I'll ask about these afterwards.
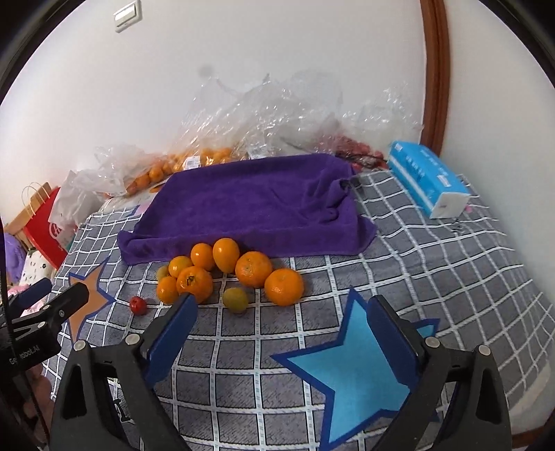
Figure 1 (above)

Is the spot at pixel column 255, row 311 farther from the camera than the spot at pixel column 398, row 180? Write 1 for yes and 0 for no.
0
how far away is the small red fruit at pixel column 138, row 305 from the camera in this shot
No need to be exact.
21 cm.
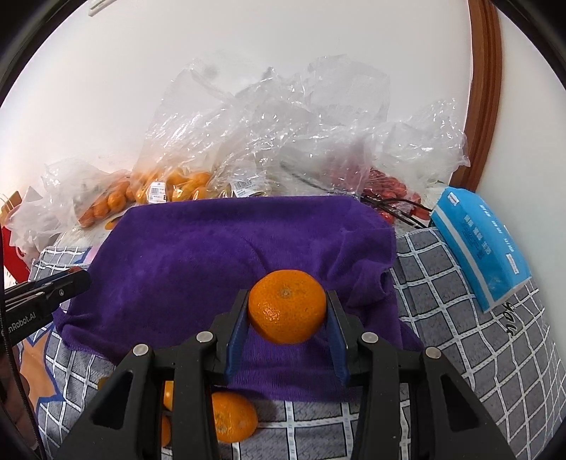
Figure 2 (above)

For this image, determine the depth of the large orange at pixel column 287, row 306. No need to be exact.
It's about 9 cm away.
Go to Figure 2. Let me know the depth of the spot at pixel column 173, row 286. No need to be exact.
Roughly 21 cm from the viewpoint.
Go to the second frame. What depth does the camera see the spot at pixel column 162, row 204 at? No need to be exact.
Roughly 27 cm from the viewpoint.
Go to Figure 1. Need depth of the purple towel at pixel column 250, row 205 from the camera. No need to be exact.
Depth: 34 cm.
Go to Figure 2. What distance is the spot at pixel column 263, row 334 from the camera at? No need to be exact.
10 cm or so.
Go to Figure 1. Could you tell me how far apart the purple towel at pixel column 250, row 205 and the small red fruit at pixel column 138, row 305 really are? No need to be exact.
About 23 cm, straight-line.
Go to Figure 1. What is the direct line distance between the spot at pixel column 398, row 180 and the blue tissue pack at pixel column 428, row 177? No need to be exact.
Around 8 cm.
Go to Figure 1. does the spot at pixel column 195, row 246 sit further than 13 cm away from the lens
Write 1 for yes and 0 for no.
1
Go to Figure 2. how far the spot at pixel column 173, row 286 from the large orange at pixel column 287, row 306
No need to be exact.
Straight line: 17 cm.
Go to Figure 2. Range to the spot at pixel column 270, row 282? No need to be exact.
It's roughly 11 cm from the lens.
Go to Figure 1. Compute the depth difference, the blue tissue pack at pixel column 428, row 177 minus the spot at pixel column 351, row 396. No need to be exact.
Around 12 cm deeper.
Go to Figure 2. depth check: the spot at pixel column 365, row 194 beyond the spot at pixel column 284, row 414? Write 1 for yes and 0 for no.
1
